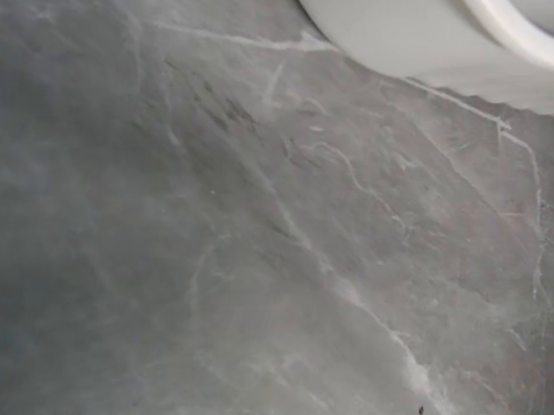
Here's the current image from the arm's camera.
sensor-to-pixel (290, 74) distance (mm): 159
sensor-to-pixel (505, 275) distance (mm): 203
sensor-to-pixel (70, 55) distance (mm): 132
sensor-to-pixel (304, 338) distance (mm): 156
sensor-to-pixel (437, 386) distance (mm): 180
